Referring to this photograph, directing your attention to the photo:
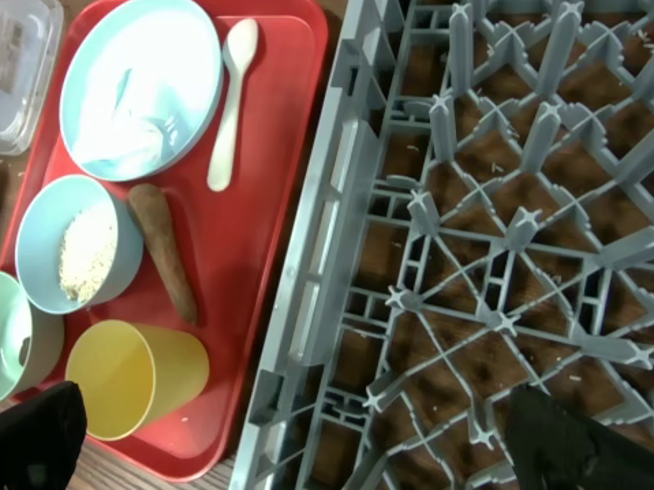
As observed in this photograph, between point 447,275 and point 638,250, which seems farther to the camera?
point 447,275

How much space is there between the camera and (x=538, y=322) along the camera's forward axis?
0.28 meters

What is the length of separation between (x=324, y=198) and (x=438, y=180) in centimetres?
10.2

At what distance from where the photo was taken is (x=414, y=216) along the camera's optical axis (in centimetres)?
25.6

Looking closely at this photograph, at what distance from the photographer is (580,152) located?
295 millimetres

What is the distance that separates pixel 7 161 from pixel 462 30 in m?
0.48

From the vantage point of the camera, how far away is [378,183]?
12.58 inches

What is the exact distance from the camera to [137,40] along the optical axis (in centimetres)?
42.4

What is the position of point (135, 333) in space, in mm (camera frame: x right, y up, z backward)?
(-137, -63, -307)

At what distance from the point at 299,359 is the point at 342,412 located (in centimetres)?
5.7

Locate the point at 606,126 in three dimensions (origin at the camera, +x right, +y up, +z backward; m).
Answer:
(0.177, 0.075, -0.292)

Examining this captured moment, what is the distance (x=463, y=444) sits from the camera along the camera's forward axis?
0.29m

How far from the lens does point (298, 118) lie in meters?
0.36

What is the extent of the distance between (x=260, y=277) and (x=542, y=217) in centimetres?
20.2

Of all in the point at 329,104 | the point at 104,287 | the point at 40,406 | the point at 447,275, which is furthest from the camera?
the point at 104,287

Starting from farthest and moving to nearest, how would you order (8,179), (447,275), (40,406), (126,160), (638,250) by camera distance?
(8,179)
(126,160)
(447,275)
(638,250)
(40,406)

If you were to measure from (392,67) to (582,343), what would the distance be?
0.22 m

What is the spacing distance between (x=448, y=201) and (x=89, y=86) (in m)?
0.37

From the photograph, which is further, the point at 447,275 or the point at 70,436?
the point at 447,275

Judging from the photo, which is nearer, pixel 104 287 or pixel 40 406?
pixel 40 406

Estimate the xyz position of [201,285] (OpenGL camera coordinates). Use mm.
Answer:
(-105, -34, -362)

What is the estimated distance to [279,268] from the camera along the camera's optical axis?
0.34m

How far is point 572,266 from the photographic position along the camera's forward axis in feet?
0.92
